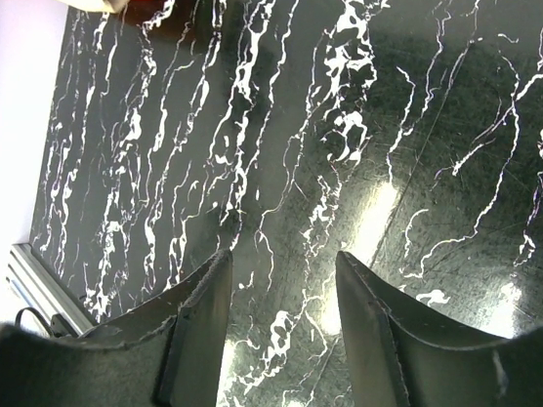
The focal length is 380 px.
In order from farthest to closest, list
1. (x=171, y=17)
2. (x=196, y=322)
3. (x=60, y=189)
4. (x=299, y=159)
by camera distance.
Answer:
(x=60, y=189) → (x=171, y=17) → (x=299, y=159) → (x=196, y=322)

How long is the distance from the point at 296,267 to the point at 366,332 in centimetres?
25.6

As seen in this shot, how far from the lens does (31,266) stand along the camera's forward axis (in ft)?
2.274

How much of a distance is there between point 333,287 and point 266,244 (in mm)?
80

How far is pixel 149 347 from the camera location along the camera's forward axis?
6.3 centimetres

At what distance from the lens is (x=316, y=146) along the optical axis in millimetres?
334

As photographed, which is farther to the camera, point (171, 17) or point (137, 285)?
point (137, 285)

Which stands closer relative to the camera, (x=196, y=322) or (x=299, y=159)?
(x=196, y=322)

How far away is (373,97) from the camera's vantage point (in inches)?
11.89

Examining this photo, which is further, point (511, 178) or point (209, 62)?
point (209, 62)

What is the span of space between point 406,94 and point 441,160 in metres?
0.057

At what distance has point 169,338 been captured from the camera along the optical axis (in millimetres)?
74

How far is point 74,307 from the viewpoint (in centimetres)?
60.4

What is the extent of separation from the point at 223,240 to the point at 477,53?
28.1cm

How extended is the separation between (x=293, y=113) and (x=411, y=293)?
184 millimetres

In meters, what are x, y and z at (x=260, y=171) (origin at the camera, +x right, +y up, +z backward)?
(-0.011, 0.031, -0.373)

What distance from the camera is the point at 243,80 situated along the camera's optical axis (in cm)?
38.5

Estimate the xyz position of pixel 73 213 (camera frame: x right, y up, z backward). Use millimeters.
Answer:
(-305, -15, -599)

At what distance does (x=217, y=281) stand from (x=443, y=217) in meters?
0.209

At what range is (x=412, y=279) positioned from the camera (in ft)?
0.932

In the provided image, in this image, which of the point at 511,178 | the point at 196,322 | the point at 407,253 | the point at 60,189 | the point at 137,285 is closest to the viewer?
the point at 196,322

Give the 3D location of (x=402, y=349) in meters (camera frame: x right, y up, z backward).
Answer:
(0.023, -0.026, -0.065)

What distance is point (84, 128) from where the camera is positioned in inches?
22.59
